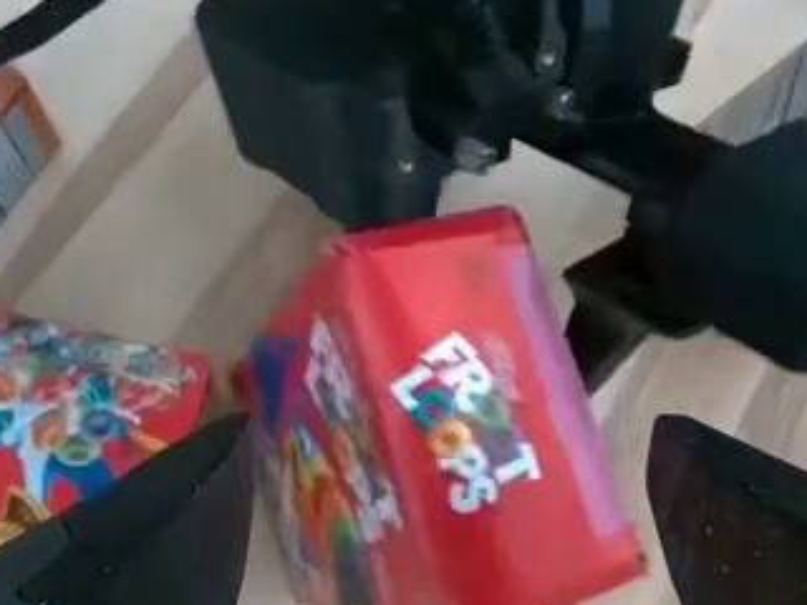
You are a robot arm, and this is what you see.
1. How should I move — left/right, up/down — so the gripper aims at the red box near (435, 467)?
left by 0.1 in and down by 0.3 in
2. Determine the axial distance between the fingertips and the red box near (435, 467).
roughly 0.3 in
